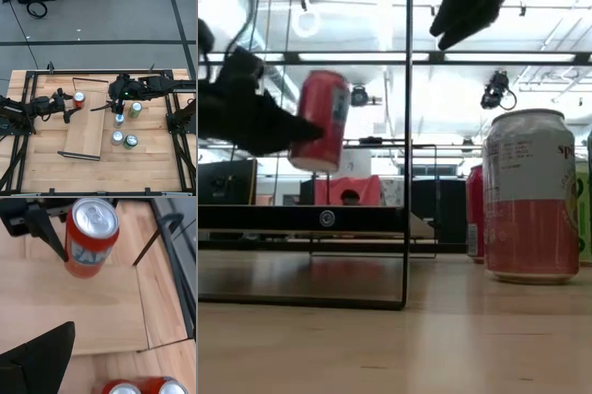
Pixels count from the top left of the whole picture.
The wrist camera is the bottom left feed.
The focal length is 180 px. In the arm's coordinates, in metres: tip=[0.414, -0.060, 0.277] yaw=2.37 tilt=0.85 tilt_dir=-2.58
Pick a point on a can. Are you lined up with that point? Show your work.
Can: at (91, 235)
Going straight down, the gripper lands at: (87, 366)
Gap right in the picture ≈ -0.031 m, ignoring height (the point only appears right of the landing spot because of the viewpoint)
Gap up in the picture ≈ 0.114 m
Picture right, in the arm's axes = (cos(yaw), sin(yaw)) = (cos(2.37), sin(2.37)) = (-0.717, 0.697)
Picture up, in the arm's axes = (-sin(yaw), cos(yaw)) = (-0.697, -0.717)
Move = gap right × picture right + gap up × picture up = -0.031 × (-0.717, 0.697) + 0.114 × (-0.697, -0.717) = (-0.057, -0.103) m
New position = tip + move = (0.414, -0.060) + (-0.057, -0.103) = (0.357, -0.163) m
Length of the move = √((-0.057)² + (-0.103)²) = 0.118 m
Lined up (within 0.02 m)? 0.118 ≥ 0.02, so no
